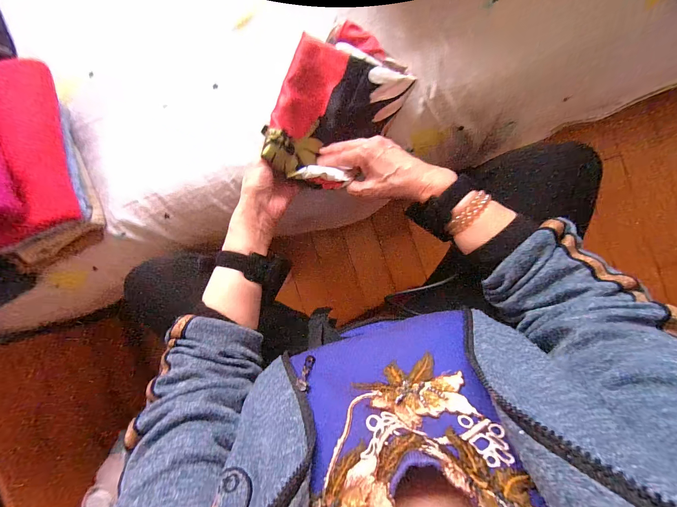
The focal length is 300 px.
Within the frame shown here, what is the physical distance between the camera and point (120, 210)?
49.3 cm

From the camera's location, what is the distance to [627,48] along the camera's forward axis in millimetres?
408

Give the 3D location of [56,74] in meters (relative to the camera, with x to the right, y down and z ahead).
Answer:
(-0.467, -0.296, 0.491)

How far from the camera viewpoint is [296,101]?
16.32 inches

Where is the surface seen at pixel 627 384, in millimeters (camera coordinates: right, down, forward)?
(186, 84, 191)

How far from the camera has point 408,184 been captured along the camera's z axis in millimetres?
354

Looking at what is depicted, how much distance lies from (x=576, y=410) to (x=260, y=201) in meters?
0.364

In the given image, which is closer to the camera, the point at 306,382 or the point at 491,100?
the point at 306,382

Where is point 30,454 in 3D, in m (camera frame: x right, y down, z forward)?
(-0.599, 0.390, 0.576)

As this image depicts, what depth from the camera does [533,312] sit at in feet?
0.997

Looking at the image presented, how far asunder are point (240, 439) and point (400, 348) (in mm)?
154

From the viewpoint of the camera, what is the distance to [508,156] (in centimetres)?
47.4

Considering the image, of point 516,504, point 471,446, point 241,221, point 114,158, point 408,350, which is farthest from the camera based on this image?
point 114,158

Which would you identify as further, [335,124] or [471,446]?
[335,124]

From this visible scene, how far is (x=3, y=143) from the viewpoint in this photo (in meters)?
0.407

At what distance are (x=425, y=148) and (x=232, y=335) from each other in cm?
39.1

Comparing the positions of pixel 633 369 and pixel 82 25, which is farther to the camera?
pixel 82 25

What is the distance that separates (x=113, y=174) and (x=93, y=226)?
9.2cm

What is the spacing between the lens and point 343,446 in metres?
0.190

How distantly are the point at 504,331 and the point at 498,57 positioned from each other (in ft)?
1.302

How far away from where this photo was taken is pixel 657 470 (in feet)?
0.453

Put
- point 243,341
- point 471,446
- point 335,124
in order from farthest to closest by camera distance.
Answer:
point 335,124 > point 243,341 > point 471,446

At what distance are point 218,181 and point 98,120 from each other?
0.236 m
